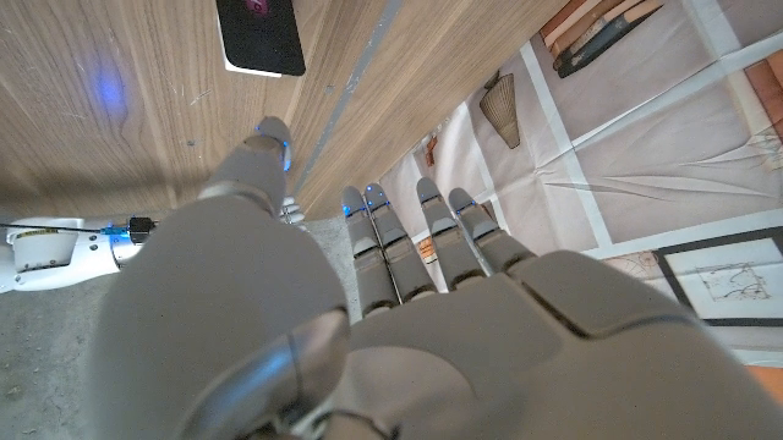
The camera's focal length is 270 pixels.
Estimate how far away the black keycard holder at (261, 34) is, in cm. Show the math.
Real span ≈ 6.4 cm
Edge pixels: (222, 38), (299, 38)
Apparent span = 299 - 222 = 77 px
Distance = focal length * real span / apparent span = 270 * 6.4 / 77 = 22.4 cm
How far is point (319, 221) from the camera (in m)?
1.038
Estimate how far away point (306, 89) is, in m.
0.397
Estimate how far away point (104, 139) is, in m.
0.369
